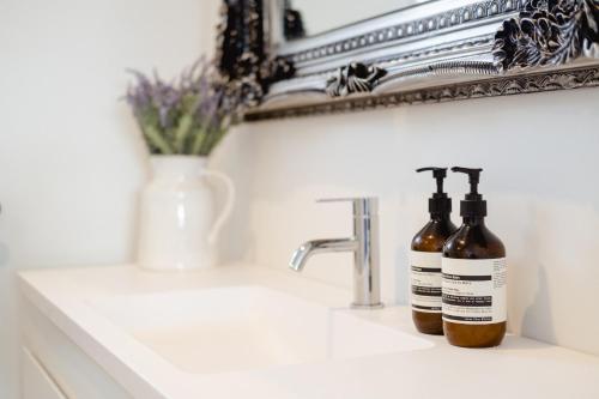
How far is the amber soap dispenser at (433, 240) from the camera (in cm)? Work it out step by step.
Edges: (438, 167), (426, 334)
True size ≈ 20.2 cm
Size in pixels = sqrt((438 - 426)^2 + (334 - 167)^2) = 167 px
Focal length ≈ 750 px
Distance = focal length * true size / size in pixels = 750 * 20.2 / 167 = 90.7 cm
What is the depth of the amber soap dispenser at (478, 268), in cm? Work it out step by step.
Edges: (475, 167), (473, 348)
True size ≈ 19.6 cm
Size in pixels = sqrt((475 - 473)^2 + (348 - 167)^2) = 181 px
Distance = focal length * true size / size in pixels = 750 * 19.6 / 181 = 81.2 cm
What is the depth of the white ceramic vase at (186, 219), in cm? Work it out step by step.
Edges: (185, 155), (185, 270)
True size ≈ 22.0 cm
Size in pixels = 270 - 155 = 115 px
Distance = focal length * true size / size in pixels = 750 * 22.0 / 115 = 143.5 cm
